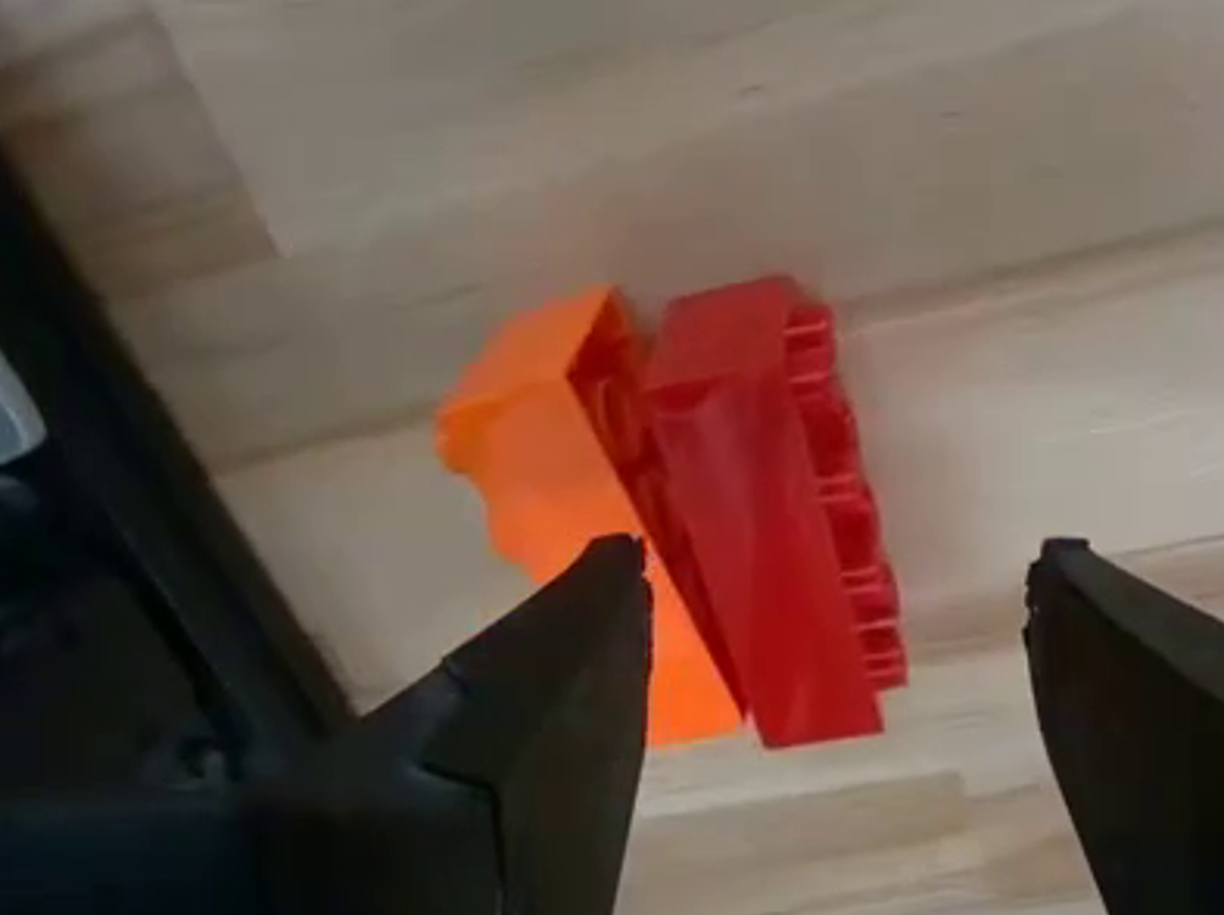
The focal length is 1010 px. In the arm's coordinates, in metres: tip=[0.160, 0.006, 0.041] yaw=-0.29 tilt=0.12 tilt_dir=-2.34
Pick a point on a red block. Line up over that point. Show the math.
Red block: at (745, 396)
Spot straight below the gripper: (839, 479)
Error right in the image ~ -0.012 m
Error up in the image ~ 0.013 m
Image right, in the arm's axes = (cos(yaw), sin(yaw)) = (cos(-0.29), sin(-0.29)) = (0.958, -0.286)
Image up, in the arm's axes = (-sin(yaw), cos(yaw)) = (0.286, 0.958)
Move = error right * image right + error up * image up = -0.012 * (0.958, -0.286) + 0.013 * (0.286, 0.958) = (-0.008, 0.016) m
Goal = tip + move = (0.160, 0.006) + (-0.008, 0.016) = (0.152, 0.022) m
Length of the move = sqrt((-0.008)**2 + 0.016**2) = 0.018 m
Already lined up (within 0.02 m)? 0.018 < 0.02, so yes
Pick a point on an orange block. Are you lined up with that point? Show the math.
Orange block: at (543, 431)
Spot straight below the gripper: (839, 479)
Error right in the image ~ -0.038 m
Error up in the image ~ 0.005 m
Image right, in the arm's axes = (cos(yaw), sin(yaw)) = (cos(-0.29), sin(-0.29)) = (0.958, -0.286)
Image up, in the arm's axes = (-sin(yaw), cos(yaw)) = (0.286, 0.958)
Move = error right * image right + error up * image up = -0.038 * (0.958, -0.286) + 0.005 * (0.286, 0.958) = (-0.035, 0.016) m
Goal = tip + move = (0.160, 0.006) + (-0.035, 0.016) = (0.125, 0.022) m
Length of the move = sqrt((-0.035)**2 + 0.016**2) = 0.038 m
Lined up (within 0.02 m)? 0.038 >= 0.02, so no
